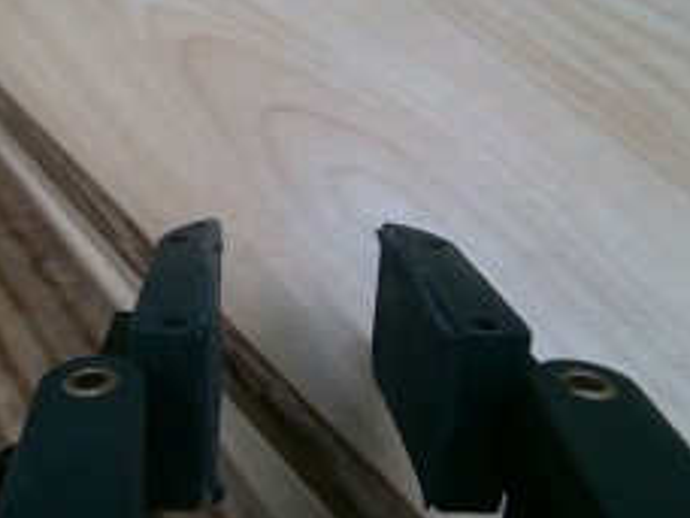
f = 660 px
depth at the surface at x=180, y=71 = 146 mm.
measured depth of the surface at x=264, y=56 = 149 mm.
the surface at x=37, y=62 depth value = 147 mm.
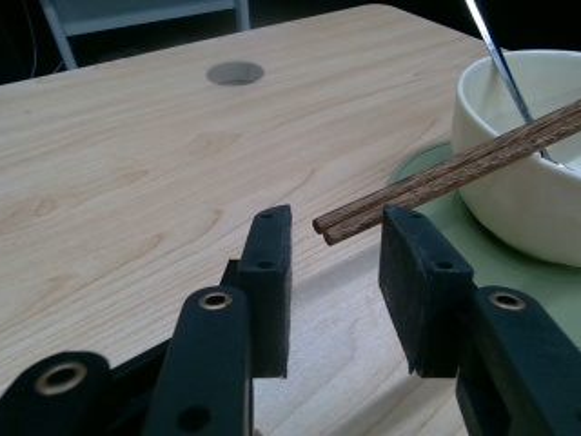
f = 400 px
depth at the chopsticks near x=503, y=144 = 129 mm.
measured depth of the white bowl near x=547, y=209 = 148 mm.
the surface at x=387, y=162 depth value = 252 mm.
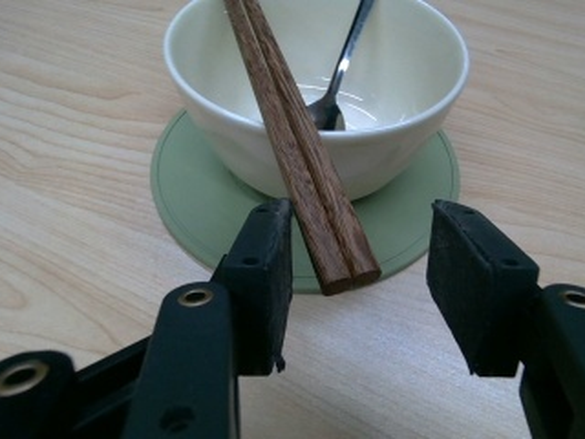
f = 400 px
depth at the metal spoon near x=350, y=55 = 190 mm.
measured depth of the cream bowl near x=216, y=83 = 191 mm.
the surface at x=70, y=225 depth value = 192 mm.
